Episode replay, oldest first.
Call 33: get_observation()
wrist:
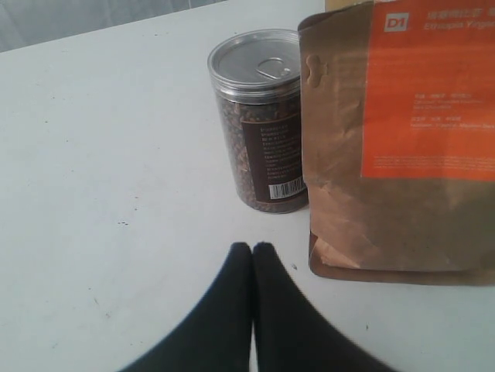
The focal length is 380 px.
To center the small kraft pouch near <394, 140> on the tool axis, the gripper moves 7.2 cm right and 1.8 cm up.
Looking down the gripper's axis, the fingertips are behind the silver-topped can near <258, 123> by 13.7 cm.
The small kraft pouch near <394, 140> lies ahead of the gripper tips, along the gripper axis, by 8.2 cm.
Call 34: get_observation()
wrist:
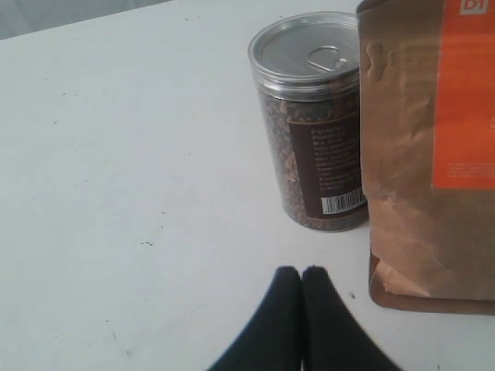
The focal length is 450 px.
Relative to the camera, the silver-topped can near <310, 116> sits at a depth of 23.9 cm.
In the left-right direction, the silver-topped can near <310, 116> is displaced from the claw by 0.7 cm right.
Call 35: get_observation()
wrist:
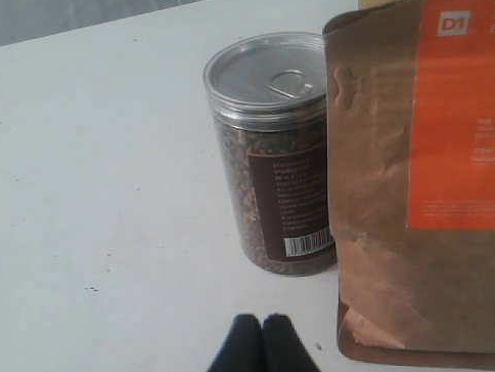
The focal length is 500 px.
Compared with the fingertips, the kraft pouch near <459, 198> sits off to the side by 7.7 cm right.
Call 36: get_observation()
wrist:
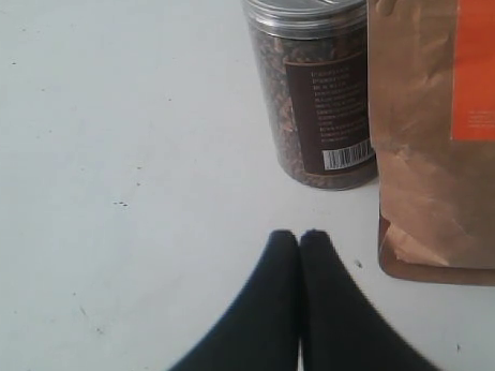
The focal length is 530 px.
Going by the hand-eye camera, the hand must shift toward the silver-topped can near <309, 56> up.
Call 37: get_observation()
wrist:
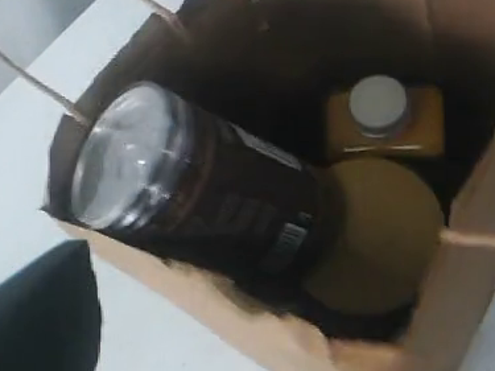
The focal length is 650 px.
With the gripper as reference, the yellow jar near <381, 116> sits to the right.
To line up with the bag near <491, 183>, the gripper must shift right.
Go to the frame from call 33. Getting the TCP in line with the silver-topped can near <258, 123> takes 0.6 cm right and 1.4 cm up.
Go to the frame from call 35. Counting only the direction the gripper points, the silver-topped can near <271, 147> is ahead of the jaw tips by 13.4 cm.
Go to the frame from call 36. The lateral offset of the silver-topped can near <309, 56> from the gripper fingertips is 0.7 cm right.
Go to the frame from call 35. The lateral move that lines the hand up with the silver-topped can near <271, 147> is 0.7 cm right.
